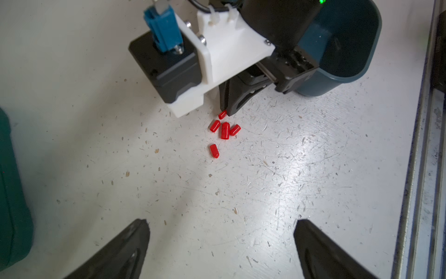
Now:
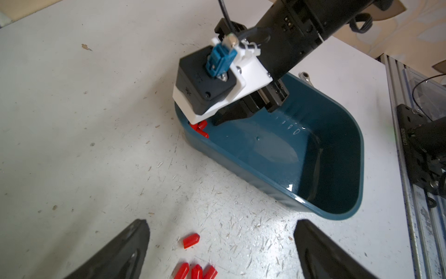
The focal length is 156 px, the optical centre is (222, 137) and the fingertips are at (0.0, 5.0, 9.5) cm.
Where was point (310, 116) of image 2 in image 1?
[332, 16]
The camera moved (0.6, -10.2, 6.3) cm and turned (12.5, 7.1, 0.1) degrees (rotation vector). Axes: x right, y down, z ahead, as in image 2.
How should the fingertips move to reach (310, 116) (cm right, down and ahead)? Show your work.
Match in image 1: (332, 16)
Lens distortion: small, but non-square pixels can throw off triangulation
Estimated depth: about 26.2 cm
Right of the camera: about 14.9 cm
Down from the camera: about -3.3 cm
Offset = (right, down, depth) - fingertips = (14.9, -3.3, 26.2) - (0.0, 5.0, 9.5) = (14.9, -8.3, 16.7) cm
Between the fingers? no
